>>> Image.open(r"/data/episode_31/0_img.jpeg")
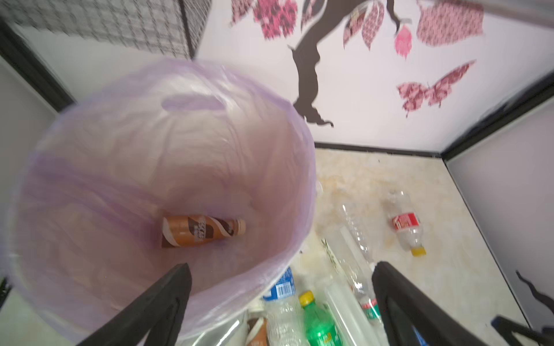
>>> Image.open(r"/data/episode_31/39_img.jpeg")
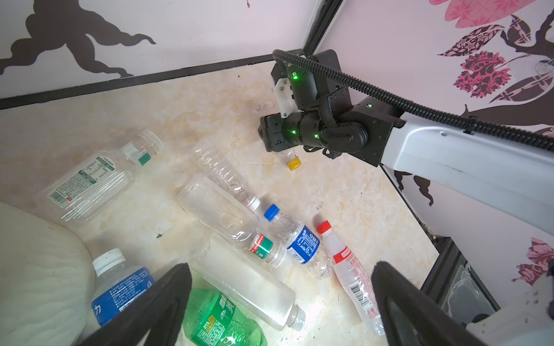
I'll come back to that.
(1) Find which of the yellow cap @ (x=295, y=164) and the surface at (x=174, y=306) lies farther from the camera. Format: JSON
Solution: {"result": "yellow cap @ (x=295, y=164)"}
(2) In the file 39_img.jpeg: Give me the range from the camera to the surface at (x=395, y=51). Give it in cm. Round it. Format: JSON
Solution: {"result_cm": 51}
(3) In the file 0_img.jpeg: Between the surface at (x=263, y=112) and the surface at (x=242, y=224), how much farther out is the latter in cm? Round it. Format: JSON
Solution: {"result_cm": 15}
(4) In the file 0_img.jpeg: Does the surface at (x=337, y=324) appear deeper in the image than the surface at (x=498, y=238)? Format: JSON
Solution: {"result": false}
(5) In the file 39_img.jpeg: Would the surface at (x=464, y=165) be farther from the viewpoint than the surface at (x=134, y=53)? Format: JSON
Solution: {"result": false}
